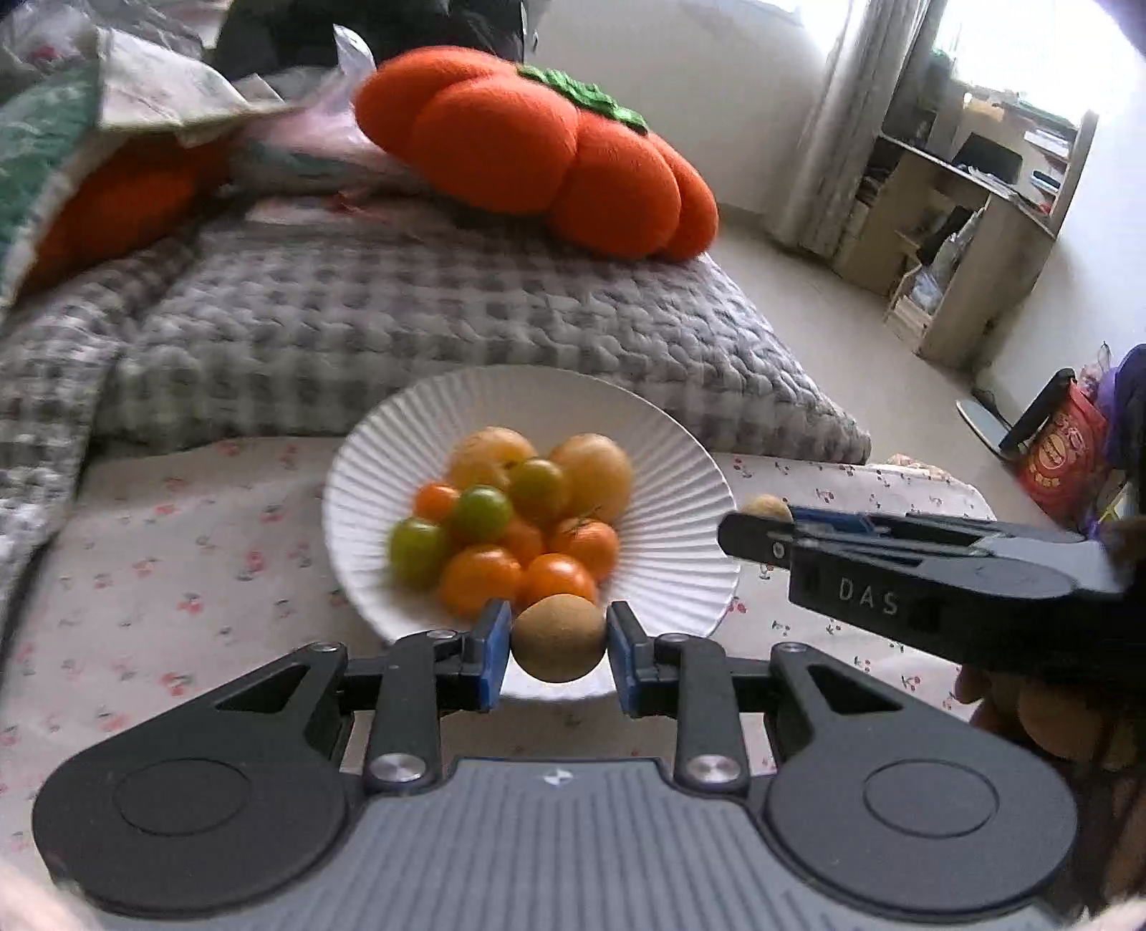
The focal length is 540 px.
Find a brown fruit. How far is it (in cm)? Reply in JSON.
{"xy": [557, 638], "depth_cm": 13.9}
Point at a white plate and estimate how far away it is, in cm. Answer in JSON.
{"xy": [699, 495], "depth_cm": 29.2}
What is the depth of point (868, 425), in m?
1.183
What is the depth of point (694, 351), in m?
0.363
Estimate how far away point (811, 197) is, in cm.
179.0
